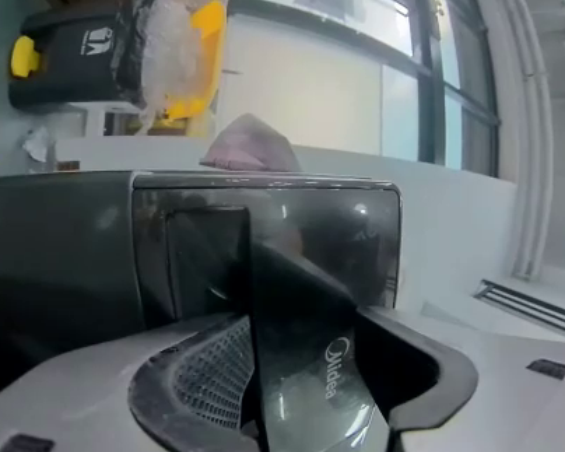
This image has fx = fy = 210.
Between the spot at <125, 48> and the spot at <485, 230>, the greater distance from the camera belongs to the spot at <485, 230>.
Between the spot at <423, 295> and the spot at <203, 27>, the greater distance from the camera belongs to the spot at <423, 295>.
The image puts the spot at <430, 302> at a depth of 1594 mm.
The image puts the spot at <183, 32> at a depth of 431 mm.
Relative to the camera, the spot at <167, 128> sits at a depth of 1026 mm.
